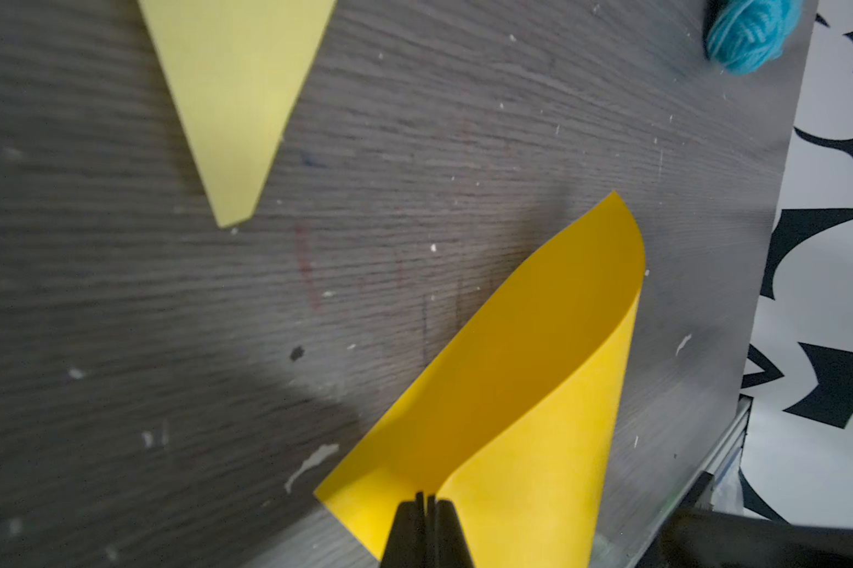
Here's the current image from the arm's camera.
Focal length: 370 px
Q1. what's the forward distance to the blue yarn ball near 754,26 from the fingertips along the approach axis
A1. Roughly 0.179 meters.

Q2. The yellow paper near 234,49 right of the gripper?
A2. No.

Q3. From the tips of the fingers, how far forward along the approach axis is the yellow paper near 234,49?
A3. Roughly 0.018 meters.

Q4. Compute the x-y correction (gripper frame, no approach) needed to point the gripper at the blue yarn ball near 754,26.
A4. Right 0.181 meters, up 0.130 meters.

